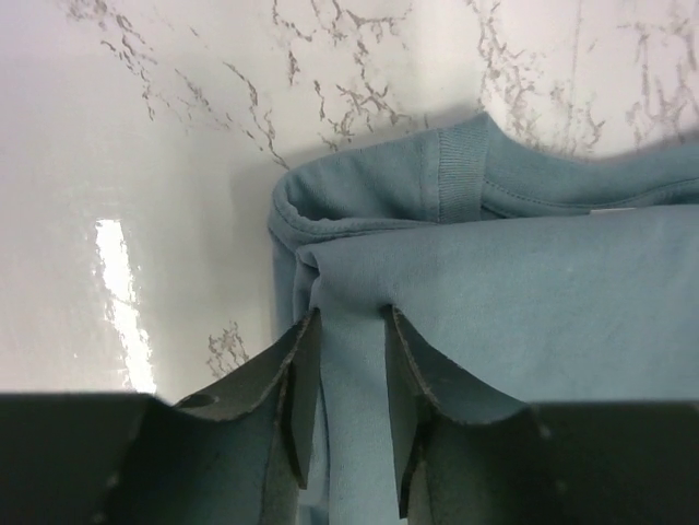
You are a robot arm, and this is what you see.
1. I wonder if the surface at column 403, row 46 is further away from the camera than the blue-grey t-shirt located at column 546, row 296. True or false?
false
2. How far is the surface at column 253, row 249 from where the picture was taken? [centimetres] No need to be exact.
The surface at column 253, row 249 sits about 15 centimeters away.
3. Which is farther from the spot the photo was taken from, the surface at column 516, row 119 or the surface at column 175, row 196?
It would be the surface at column 516, row 119.
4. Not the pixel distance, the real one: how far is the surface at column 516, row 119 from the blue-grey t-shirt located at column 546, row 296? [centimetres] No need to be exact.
roughly 8 centimeters
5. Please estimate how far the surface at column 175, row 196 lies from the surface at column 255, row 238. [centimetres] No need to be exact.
Around 3 centimeters.
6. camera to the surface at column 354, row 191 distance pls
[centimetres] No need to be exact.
Estimated at 16 centimeters.
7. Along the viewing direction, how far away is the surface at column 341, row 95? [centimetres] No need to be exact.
15 centimeters, roughly.
